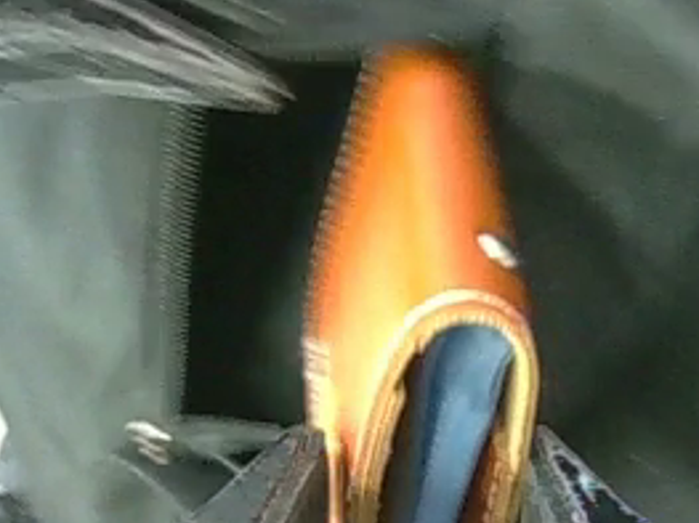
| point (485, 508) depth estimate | 129 millimetres |
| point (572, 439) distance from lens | 187 millimetres |
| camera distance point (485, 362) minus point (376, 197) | -33 millimetres |
